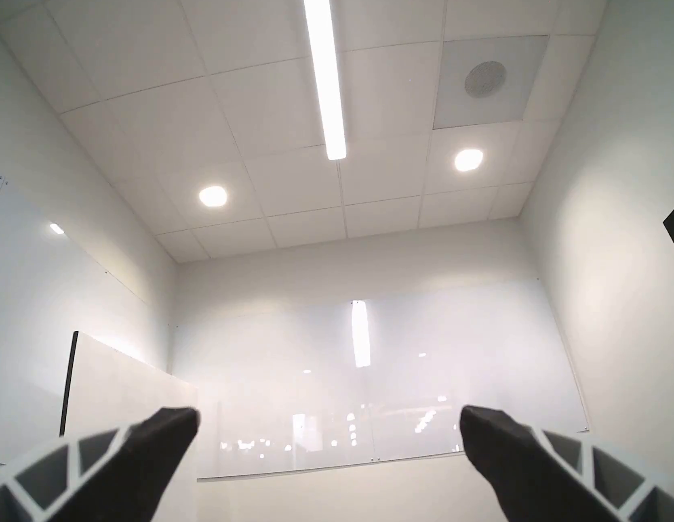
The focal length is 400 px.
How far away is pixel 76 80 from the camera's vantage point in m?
1.951

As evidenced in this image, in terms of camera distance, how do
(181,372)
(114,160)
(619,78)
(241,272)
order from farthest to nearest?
(241,272) → (181,372) → (114,160) → (619,78)

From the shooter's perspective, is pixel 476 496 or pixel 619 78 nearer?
pixel 619 78

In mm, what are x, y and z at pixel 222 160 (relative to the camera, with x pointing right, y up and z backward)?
(-742, 665, -2577)

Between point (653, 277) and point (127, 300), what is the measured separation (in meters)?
3.100

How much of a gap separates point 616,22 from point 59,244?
3128mm

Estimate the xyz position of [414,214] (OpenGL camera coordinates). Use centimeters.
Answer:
(63.9, 39.4, -327.2)

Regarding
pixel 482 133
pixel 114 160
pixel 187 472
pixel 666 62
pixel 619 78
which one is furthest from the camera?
pixel 482 133

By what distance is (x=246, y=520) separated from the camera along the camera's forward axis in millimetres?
2364

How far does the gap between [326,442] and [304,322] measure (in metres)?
0.938

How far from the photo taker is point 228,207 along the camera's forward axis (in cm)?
295.5

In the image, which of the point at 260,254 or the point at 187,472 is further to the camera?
the point at 260,254

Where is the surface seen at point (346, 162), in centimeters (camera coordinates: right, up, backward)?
(7.0, 67.4, -270.4)

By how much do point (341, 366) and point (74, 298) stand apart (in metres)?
1.809

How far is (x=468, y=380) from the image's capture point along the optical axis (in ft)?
8.934

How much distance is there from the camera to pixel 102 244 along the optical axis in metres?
2.387

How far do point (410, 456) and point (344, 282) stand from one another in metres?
1.434

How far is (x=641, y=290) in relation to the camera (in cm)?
191.1

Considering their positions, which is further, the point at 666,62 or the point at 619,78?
the point at 619,78

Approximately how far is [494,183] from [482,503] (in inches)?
90.39

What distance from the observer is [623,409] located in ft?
6.809

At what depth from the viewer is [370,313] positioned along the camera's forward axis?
307.9 centimetres

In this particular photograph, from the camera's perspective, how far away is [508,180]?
301.3 cm
